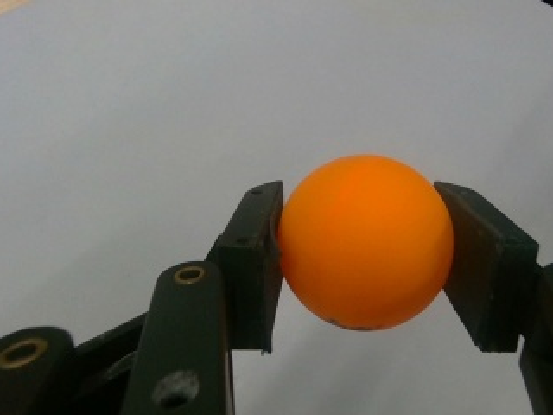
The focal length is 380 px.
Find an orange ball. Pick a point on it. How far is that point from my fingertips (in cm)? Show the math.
Where the fingertips would meet: pixel (353, 214), depth ≈ 11.2 cm
Orange ball: pixel (367, 236), depth ≈ 8.1 cm
Forward = object depth - fingertip depth = 8.1 - 11.2 = -3.1 cm
Right of the fingertips ≈ 0.0 cm
Down from the fingertips ≈ 0.4 cm
Total distance = sqrt(forward^2 + right^2 + down^2) = sqrt((-3.1)^2 + 0.0^2 + 0.4^2) = 3.1 cm
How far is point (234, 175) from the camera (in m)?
0.208
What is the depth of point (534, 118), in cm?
26.9
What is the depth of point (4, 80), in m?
0.210
